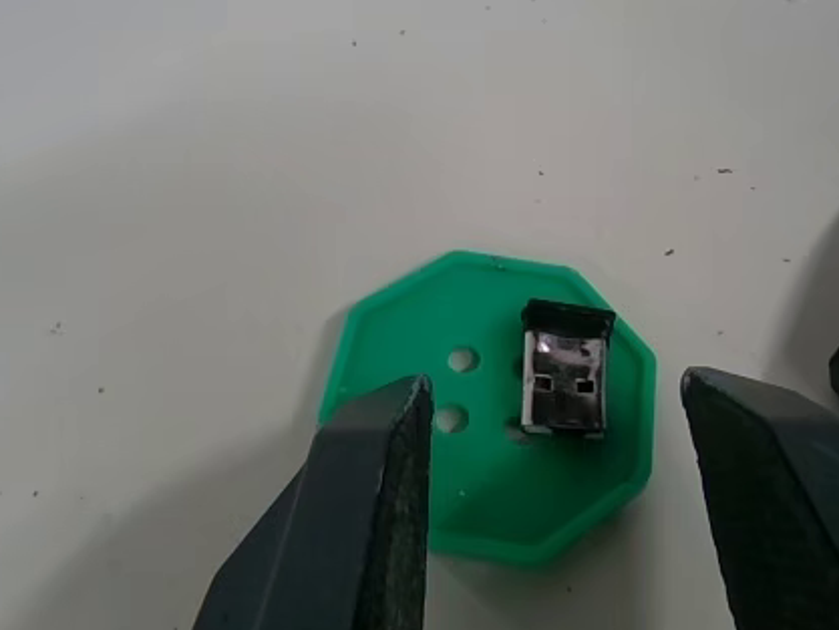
please estimate depth for the tiny dark receiver
(in centimetres) Around 11.4 cm.
please estimate depth for the flat green octagonal disc
(in centimetres) Around 11.3 cm.
gripper aperture needed for the tiny dark receiver? (in centimetres) I'd estimate 1.2 cm.
